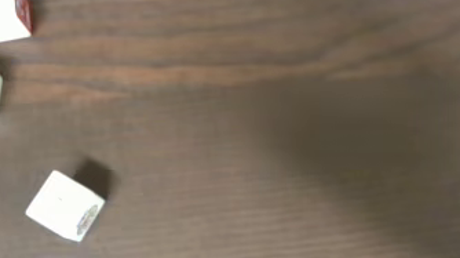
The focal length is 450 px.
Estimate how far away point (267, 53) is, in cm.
32.5
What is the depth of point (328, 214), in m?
0.29
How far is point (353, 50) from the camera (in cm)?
32.6
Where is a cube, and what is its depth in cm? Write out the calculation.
Position in the image: (64, 209)
Edges: (39, 191), (92, 223)
Size in the image = sqrt((92 - 39)**2 + (223 - 191)**2) = 62 px
True size ~ 3.7 cm
Depth = focal length * true size / size in the image = 450 * 3.7 / 62 = 26.9 cm
